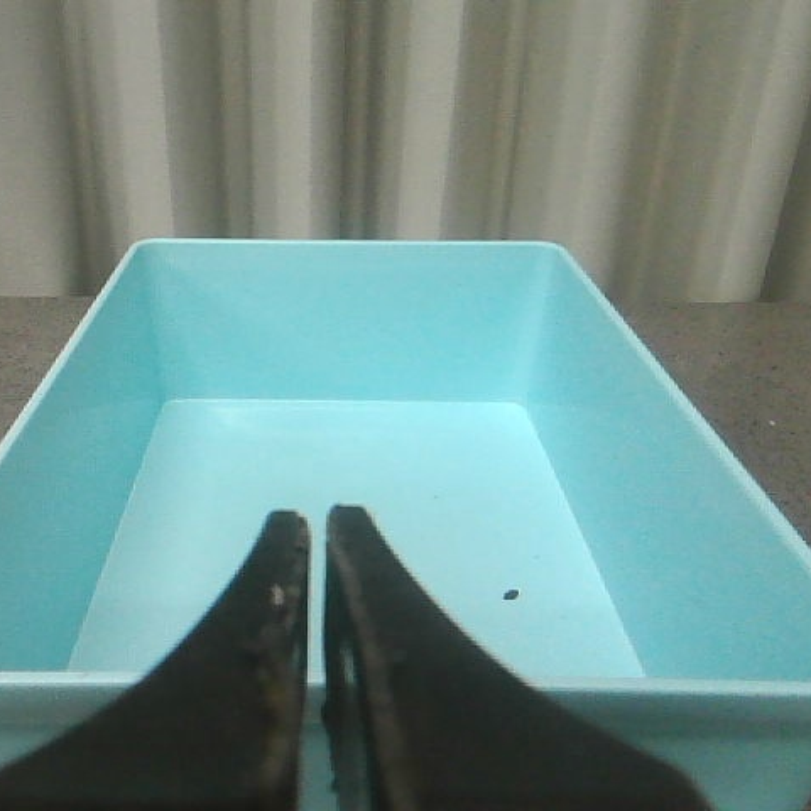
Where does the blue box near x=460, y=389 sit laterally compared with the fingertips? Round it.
Right: 9 centimetres
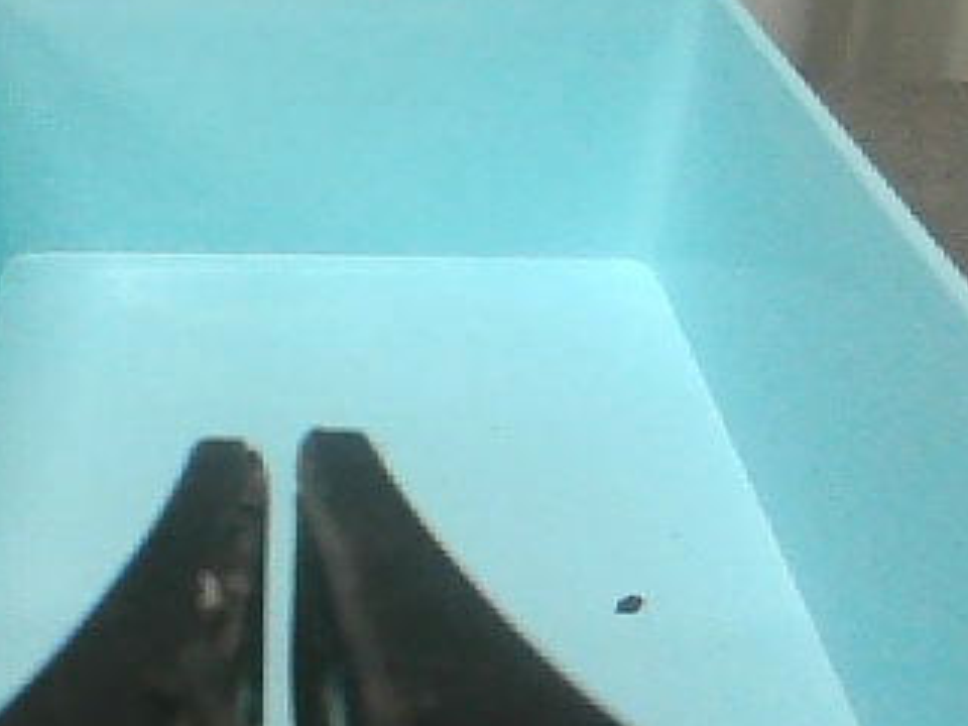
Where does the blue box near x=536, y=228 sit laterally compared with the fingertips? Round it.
Right: 9 centimetres
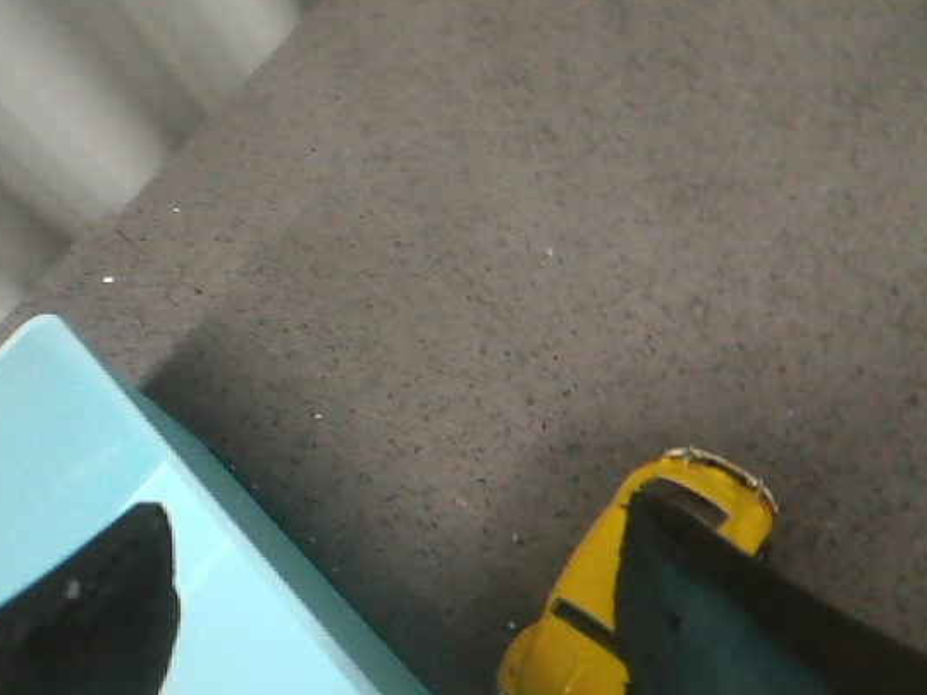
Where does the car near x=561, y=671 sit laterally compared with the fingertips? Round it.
Right: 5 centimetres
